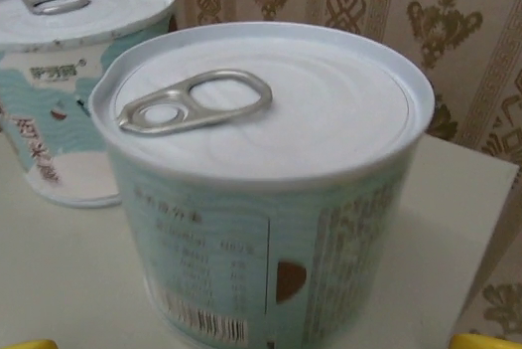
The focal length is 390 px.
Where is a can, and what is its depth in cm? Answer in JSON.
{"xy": [267, 119], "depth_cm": 7.7}
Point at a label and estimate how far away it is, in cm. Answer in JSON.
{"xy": [217, 268], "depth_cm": 7.9}
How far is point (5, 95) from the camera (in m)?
0.119
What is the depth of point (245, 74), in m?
0.089
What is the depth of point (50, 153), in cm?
13.3
